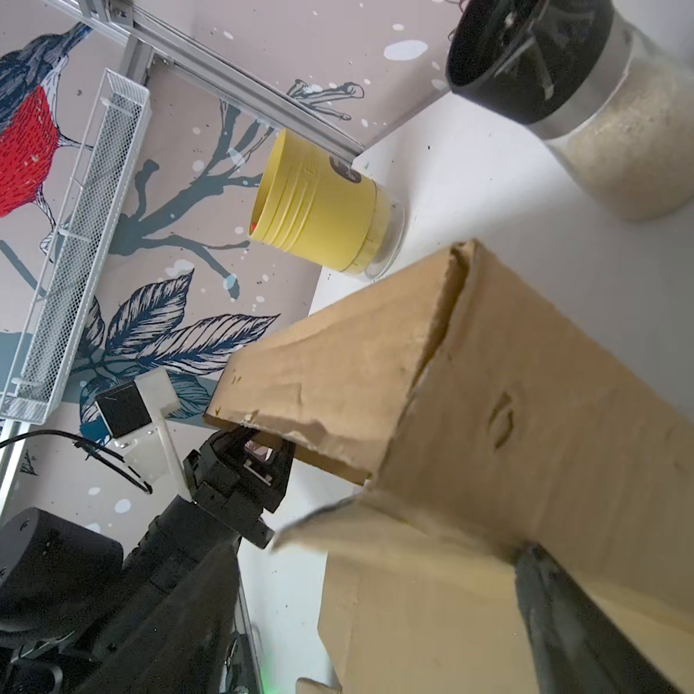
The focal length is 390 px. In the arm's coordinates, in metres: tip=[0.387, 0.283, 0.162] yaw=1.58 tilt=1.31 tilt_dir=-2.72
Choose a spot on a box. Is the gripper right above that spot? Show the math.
Box: at (436, 386)
Spot straight below the gripper: (670, 591)
Error right in the image: about 0.038 m, ignoring height (the point only appears left of the landing spot because of the viewpoint)
Error up in the image: about 0.026 m
Image right, in the arm's axes = (cos(yaw), sin(yaw)) = (cos(1.58), sin(1.58)) = (-0.009, 1.000)
Image up, in the arm's axes = (-sin(yaw), cos(yaw)) = (-1.000, -0.009)
Move = error right * image right + error up * image up = 0.038 * (-0.009, 1.000) + 0.026 * (-1.000, -0.009) = (-0.026, 0.038) m
Target = tip + move = (0.387, 0.283) + (-0.026, 0.038) = (0.361, 0.321) m
Length of the move = sqrt((-0.026)^2 + 0.038^2) = 0.046 m
Lined up (within 0.02 m)? 0.046 >= 0.02, so no
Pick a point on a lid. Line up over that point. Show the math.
Lid: at (525, 47)
Spot straight below the gripper: (670, 591)
Error right in the image: about 0.071 m, ignoring height (the point only appears left of the landing spot because of the viewpoint)
Error up in the image: about 0.144 m
Image right, in the arm's axes = (cos(yaw), sin(yaw)) = (cos(1.58), sin(1.58)) = (-0.009, 1.000)
Image up, in the arm's axes = (-sin(yaw), cos(yaw)) = (-1.000, -0.009)
Move = error right * image right + error up * image up = 0.071 * (-0.009, 1.000) + 0.144 * (-1.000, -0.009) = (-0.145, 0.070) m
Target = tip + move = (0.387, 0.283) + (-0.145, 0.070) = (0.242, 0.353) m
Length of the move = sqrt((-0.145)^2 + 0.070^2) = 0.161 m
Lined up before moving (within 0.02 m)? 0.161 >= 0.02, so no
